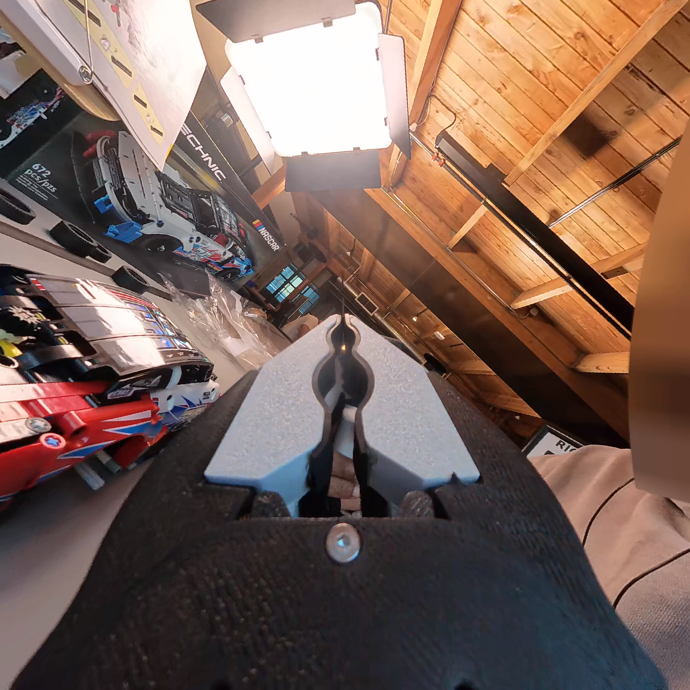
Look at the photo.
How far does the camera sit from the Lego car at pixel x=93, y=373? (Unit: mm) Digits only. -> 140
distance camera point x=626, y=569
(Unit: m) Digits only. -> 0.216
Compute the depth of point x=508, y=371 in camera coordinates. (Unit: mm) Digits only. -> 4131
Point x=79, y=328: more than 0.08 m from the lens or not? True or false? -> true
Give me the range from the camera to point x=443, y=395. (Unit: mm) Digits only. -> 87
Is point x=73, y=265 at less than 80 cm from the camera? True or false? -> true
